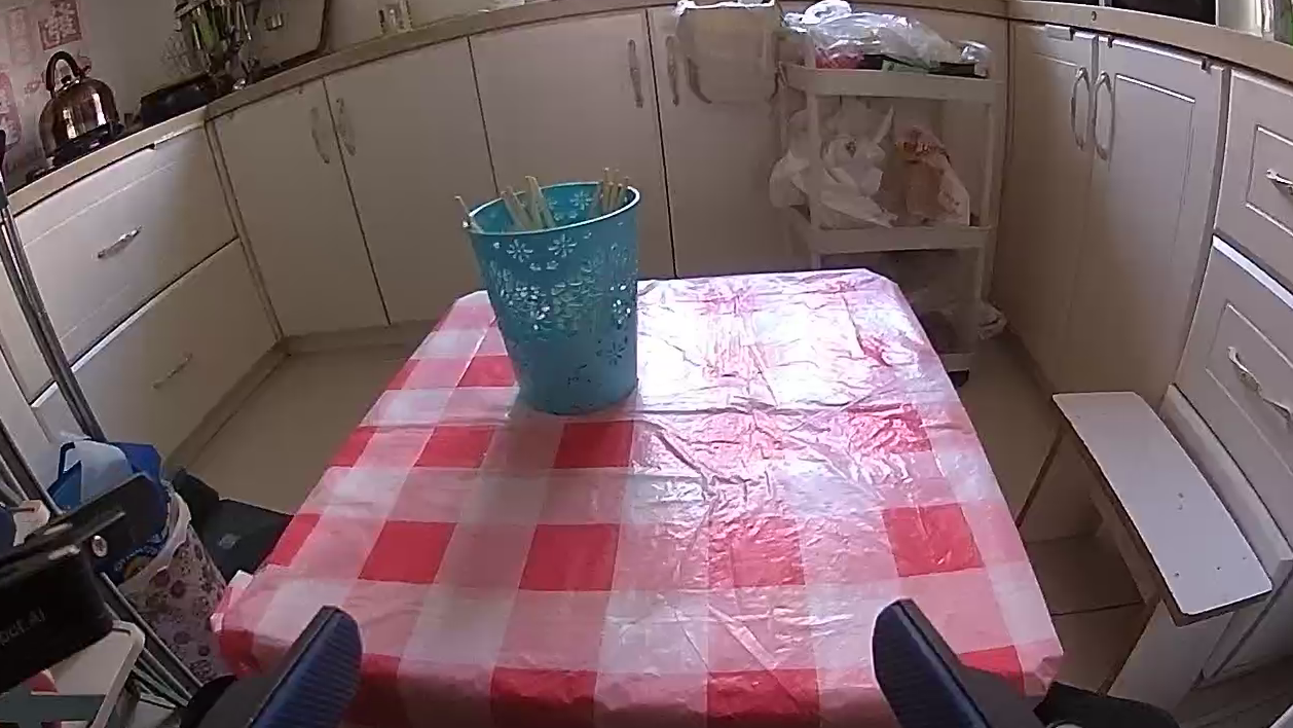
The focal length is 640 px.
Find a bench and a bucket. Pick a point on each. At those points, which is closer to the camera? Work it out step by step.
Bench: pixel (1157, 499), depth ≈ 52.8 cm
Bucket: pixel (563, 313), depth ≈ 44.9 cm
Depths: 44.9 < 52.8
Closer to the camera: bucket
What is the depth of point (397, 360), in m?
1.542
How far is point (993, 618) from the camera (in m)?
0.291
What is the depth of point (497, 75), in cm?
114.9
